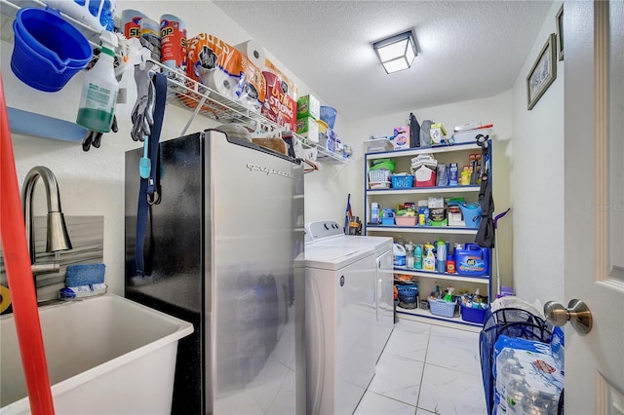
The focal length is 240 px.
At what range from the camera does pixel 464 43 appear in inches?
76.4

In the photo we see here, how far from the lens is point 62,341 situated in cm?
84

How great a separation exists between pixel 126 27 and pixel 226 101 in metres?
0.47

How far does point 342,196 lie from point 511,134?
6.61ft

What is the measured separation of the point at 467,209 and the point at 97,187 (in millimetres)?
3059

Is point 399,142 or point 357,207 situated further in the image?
point 357,207

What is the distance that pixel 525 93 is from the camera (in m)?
2.17

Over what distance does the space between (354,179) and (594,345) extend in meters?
3.11

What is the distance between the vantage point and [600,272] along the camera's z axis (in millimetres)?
507

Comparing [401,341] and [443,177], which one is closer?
[401,341]

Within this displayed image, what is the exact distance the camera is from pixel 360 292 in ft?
5.11

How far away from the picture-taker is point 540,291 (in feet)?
5.72

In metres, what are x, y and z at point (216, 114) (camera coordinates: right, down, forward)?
(-0.56, -0.55, 1.44)

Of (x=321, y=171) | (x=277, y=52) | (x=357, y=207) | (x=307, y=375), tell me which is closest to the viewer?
(x=307, y=375)

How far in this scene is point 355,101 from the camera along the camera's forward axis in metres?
2.96

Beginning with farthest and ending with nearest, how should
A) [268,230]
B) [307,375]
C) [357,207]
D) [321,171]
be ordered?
[357,207] → [321,171] → [307,375] → [268,230]

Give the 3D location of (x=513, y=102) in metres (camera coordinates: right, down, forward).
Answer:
(2.18, -1.14, 2.63)

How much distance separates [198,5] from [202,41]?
0.56 meters

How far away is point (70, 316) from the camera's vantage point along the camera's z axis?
860 millimetres

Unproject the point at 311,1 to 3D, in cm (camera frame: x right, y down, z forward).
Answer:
(0, -130, 153)

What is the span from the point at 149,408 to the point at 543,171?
2.49 meters

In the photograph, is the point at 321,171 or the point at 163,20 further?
the point at 321,171

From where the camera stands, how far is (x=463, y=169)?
110 inches
